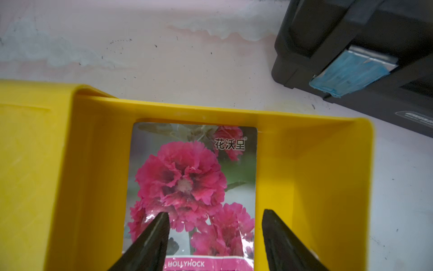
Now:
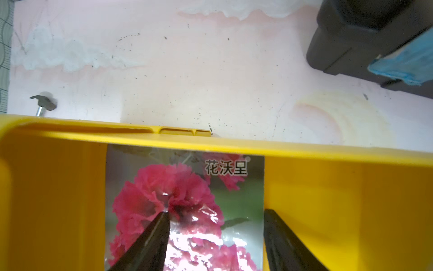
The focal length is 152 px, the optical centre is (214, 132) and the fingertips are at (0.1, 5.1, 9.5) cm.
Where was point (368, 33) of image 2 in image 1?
[304, 59]
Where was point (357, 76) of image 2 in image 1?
[306, 90]
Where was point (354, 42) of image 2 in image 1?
[298, 64]
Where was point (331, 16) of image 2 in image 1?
[281, 45]
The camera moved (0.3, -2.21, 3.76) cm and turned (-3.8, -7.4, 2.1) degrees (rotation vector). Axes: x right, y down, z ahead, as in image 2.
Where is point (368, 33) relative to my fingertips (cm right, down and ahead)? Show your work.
Match in image 1: (304, 59)
Lens distortion: small
With the camera's turn undone = (304, 59) rotated by (3.8, 7.4, -2.1) degrees = (334, 34)
Shift in x = 334 - 368 = -34 px
Pixels from centre = 334 - 214 = 120 px
Depth = (focal length * move right - pixels from centre * move ahead) / shift = (152 * 0.3 - 120 * 3.76) / (-34) = (45.6 - 451.2) / (-34) = -405.6 / (-34) = 11.9 cm
Right of the camera ≈ 12.1 cm
Down from the camera ≈ -7.3 cm
From the fingertips = (right, down, depth) - fingertips = (12.1, -7.3, 11.9) - (0.1, 5.1, 9.5) = (12.0, -12.4, 2.4) cm
If I closed now, would that point be between the fingertips? no
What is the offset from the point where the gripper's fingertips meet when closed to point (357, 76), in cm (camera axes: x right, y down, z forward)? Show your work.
Match in image 1: (306, 90)
Lens distortion: small
With the camera's turn undone = (306, 90) rotated by (3.8, 7.4, -2.1) degrees = (336, 70)
Shift in x = 336 - 357 = -21 px
Pixels from centre = 336 - 214 = 122 px
Depth = (focal length * move right - pixels from centre * move ahead) / shift = (152 * 0.3 - 122 * 3.76) / (-21) = (45.6 - 458.72) / (-21) = -413.12 / (-21) = 19.7 cm
Right of the camera ≈ 18.6 cm
Down from the camera ≈ -6.8 cm
From the fingertips = (right, down, depth) - fingertips = (18.6, -6.8, 19.7) - (0.1, 5.1, 9.5) = (18.5, -11.9, 10.2) cm
If I closed now, would that point be between the fingertips? no
